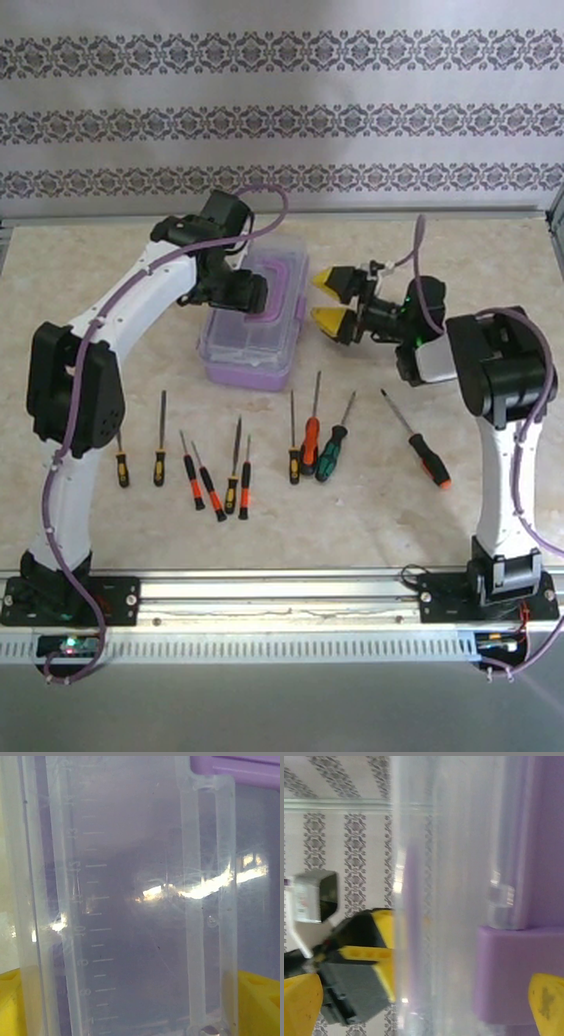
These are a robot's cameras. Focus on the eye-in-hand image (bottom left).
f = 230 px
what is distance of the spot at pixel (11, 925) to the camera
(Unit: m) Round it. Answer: 0.19
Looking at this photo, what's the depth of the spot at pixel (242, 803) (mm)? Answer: 206
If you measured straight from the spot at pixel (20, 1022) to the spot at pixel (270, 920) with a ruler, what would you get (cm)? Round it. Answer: 22
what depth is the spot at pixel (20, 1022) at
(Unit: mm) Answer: 78
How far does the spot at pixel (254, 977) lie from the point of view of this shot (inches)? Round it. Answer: 3
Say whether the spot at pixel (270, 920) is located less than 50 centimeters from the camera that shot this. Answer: Yes
